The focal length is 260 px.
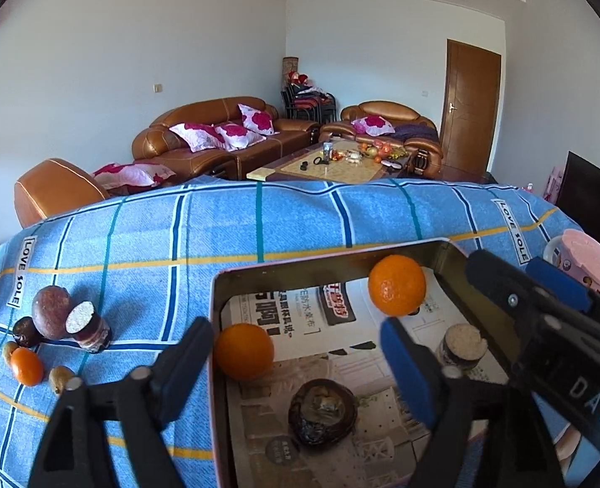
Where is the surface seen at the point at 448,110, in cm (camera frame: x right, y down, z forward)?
(228.2, -206.9, 306.5)

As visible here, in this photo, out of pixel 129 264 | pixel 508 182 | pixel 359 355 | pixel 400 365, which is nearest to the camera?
pixel 400 365

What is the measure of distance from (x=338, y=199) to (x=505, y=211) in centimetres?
23.3

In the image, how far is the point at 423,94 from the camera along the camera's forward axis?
3.083 metres

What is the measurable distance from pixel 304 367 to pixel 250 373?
0.044 metres

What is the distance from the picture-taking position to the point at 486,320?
162 mm

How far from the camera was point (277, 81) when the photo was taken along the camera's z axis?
11.607 ft

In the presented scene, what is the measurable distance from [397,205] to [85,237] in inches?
13.27

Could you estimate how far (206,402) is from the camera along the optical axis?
0.432 ft

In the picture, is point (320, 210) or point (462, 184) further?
point (462, 184)

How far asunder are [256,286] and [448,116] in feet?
13.936

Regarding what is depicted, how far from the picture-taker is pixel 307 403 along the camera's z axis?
11.5cm

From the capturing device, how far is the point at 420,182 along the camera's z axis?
0.278 metres

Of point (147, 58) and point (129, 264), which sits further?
point (147, 58)

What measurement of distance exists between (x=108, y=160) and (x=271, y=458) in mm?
2484

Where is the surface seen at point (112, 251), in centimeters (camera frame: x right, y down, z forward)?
(-18.5, 0.6, 20.4)

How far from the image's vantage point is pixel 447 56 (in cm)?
259.9

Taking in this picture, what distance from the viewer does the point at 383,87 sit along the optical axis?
3.266m

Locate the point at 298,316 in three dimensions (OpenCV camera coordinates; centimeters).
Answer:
(-0.1, 5.5, 18.8)

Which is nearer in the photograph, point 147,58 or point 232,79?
point 147,58

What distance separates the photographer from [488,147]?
304.2 centimetres

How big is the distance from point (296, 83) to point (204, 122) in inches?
73.80

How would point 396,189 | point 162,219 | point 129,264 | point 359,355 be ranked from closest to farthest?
1. point 359,355
2. point 129,264
3. point 162,219
4. point 396,189
